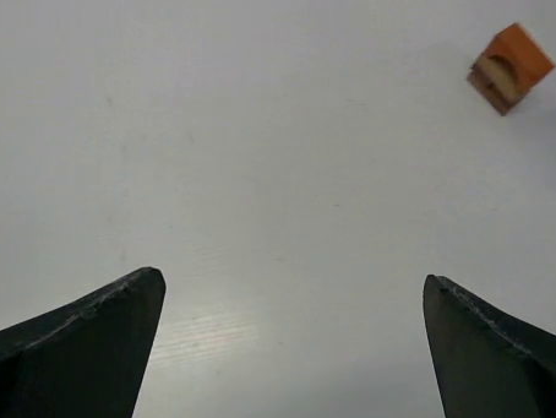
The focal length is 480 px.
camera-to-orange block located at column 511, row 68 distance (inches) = 18.3
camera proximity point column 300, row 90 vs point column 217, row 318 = point column 217, row 318
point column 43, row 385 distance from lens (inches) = 3.4
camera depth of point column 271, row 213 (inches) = 18.3
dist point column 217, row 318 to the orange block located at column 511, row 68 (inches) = 14.6
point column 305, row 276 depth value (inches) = 17.6
